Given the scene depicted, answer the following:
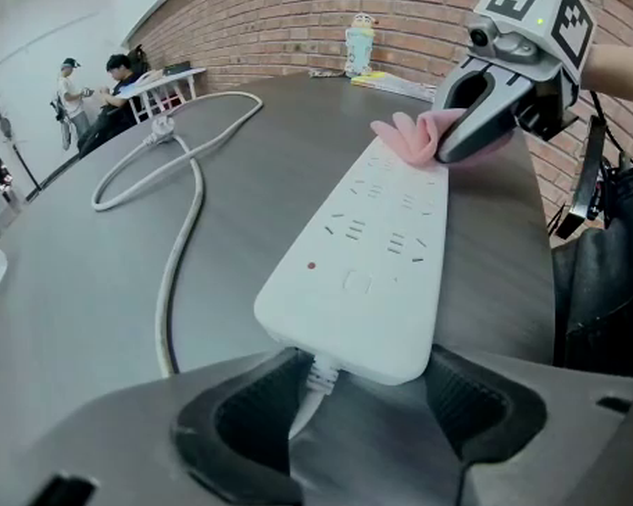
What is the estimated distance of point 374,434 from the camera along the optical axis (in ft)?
0.270

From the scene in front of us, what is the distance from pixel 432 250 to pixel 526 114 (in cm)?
19.1

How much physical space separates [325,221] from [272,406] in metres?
0.090

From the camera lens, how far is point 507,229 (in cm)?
15.2

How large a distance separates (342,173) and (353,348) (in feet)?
0.587

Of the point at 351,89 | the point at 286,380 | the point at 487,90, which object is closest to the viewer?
the point at 286,380

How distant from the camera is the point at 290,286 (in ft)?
0.330

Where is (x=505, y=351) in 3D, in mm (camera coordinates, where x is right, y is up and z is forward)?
(116, -66, 92)

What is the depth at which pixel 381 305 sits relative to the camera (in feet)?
0.298

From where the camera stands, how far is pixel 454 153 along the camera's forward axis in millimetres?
146

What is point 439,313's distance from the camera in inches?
4.53

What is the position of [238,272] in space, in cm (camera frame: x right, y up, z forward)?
(-5.5, -1.3, 14.7)

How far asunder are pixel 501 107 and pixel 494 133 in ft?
0.080

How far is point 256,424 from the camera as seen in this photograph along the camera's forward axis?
0.058 meters

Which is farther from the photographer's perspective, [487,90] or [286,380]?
[487,90]

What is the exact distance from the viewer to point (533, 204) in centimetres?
17.3

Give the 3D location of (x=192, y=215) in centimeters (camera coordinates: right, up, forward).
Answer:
(-11.1, 3.2, 17.9)

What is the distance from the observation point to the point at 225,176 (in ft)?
0.725

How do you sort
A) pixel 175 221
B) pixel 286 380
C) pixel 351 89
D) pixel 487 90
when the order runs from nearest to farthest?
pixel 286 380
pixel 487 90
pixel 175 221
pixel 351 89

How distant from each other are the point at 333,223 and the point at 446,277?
0.294 feet

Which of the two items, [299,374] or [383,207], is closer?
[299,374]

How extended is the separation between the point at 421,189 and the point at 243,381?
0.450ft
